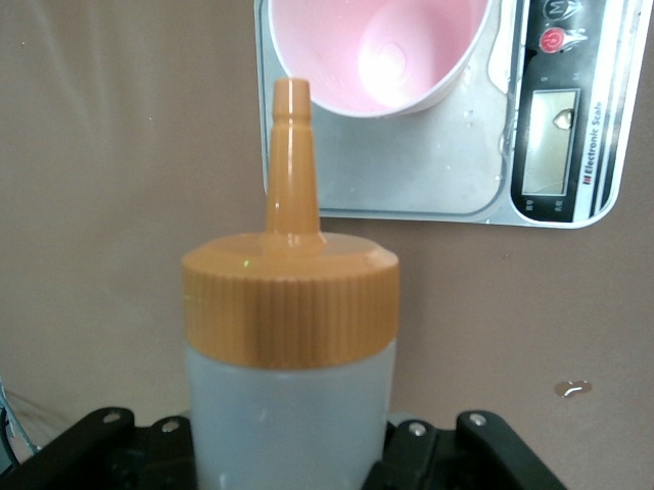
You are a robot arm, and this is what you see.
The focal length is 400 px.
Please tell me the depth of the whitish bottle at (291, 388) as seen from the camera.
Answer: 74 mm
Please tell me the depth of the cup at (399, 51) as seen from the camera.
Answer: 207 mm
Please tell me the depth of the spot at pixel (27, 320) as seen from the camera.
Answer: 445 mm
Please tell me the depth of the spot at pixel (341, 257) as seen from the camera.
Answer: 99 mm
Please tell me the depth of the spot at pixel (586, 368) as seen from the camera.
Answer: 247 mm
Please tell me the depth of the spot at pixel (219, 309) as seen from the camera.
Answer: 72 mm
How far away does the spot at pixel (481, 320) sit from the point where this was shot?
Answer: 264 mm
